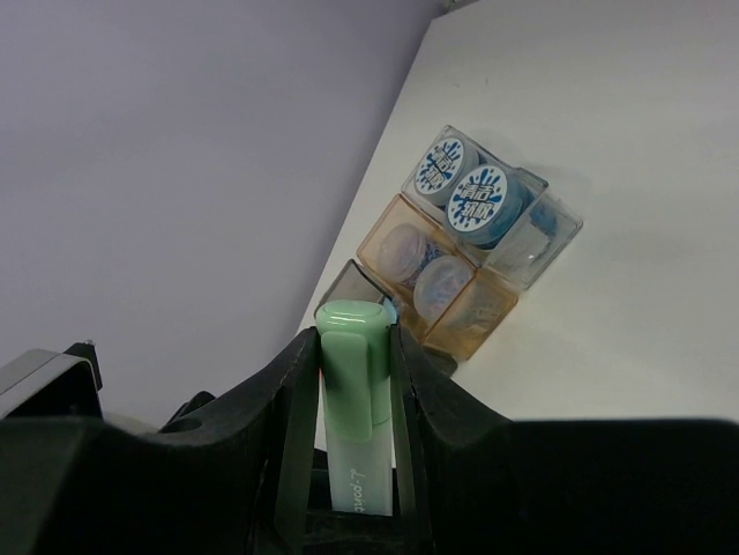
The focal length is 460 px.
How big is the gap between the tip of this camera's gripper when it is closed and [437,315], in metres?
0.226

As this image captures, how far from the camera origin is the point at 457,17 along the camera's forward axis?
626 millimetres

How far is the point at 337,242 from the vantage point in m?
0.660

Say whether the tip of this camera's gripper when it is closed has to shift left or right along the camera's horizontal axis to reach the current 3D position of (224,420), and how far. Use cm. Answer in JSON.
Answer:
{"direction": "left", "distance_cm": 2.0}

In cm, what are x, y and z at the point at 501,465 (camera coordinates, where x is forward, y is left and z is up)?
(3.3, -1.0, -1.4)

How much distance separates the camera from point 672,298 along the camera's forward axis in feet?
0.962

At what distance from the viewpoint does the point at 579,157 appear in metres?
0.388

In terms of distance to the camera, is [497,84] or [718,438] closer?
[718,438]

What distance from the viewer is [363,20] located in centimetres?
64.1

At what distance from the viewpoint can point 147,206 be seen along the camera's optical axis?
1.801ft

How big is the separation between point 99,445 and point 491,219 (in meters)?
0.332

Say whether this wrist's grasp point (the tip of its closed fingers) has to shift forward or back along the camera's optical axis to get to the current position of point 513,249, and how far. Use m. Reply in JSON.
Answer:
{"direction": "forward", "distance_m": 0.196}

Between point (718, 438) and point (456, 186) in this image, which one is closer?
point (718, 438)

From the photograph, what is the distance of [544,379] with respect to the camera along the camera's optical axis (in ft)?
1.121

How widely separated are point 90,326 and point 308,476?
541 mm

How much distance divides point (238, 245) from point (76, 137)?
218mm

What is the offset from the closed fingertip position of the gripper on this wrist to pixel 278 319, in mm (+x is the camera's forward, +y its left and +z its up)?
(520, 131, -38)

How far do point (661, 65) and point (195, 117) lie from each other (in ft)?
1.602

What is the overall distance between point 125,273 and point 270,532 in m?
0.558

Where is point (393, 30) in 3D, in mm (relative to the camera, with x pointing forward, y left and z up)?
(667, -31, 368)

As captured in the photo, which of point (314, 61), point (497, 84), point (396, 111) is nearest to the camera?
point (497, 84)

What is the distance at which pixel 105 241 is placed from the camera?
1.750 feet

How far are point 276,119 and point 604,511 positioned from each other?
63.8 centimetres

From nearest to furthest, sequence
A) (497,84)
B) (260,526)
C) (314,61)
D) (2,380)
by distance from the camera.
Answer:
1. (260,526)
2. (2,380)
3. (497,84)
4. (314,61)

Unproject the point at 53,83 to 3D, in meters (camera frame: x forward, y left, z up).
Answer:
(0.477, 0.337, 0.208)

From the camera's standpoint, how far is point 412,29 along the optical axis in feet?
2.244

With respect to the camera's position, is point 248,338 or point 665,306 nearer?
point 665,306
